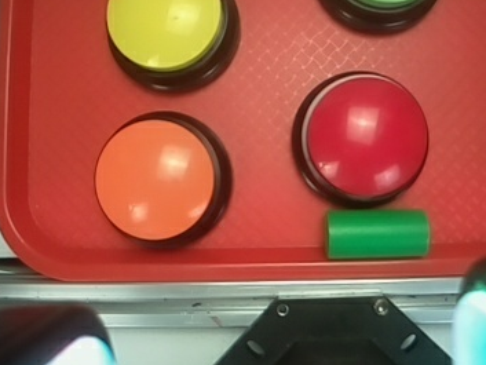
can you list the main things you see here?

round buttons, a green cylinder, a tray, gripper parts

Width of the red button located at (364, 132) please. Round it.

~7 centimetres

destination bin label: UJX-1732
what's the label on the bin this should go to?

the destination bin label is UJX-1732.

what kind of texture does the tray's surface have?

a fine raised crisscross pattern

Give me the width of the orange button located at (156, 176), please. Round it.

~7 centimetres

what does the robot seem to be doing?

probably pressing or picking up items on a tray

